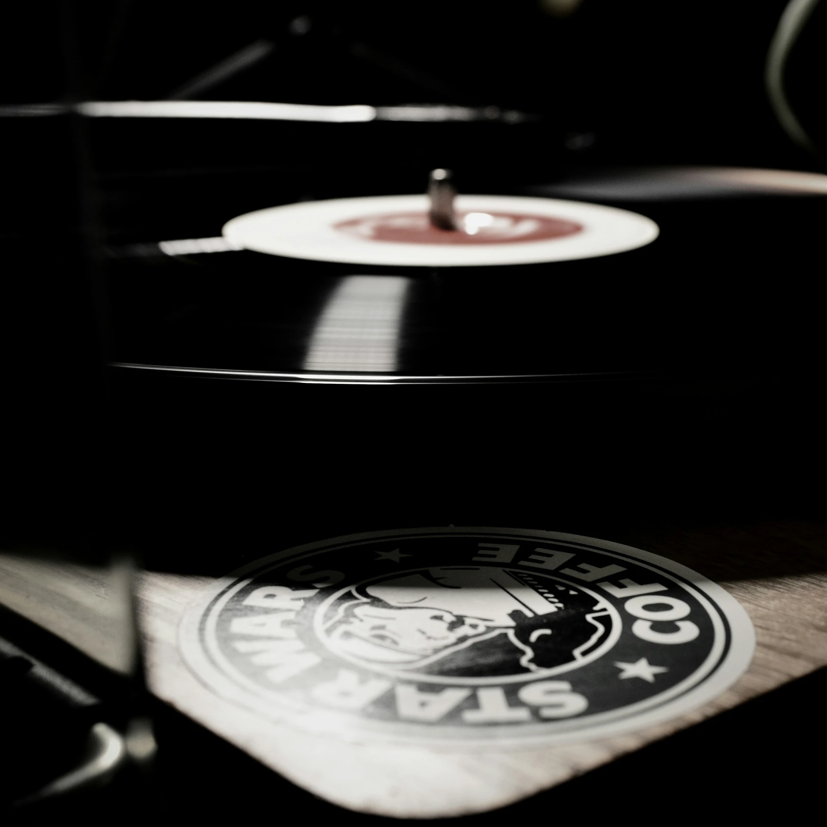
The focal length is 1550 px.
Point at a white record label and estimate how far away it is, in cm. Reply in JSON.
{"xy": [432, 245], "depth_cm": 33.5}
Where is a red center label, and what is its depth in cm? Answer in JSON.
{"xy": [465, 231], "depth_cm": 36.0}
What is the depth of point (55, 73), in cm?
16.1
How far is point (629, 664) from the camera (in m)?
0.206
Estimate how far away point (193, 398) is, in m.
0.241
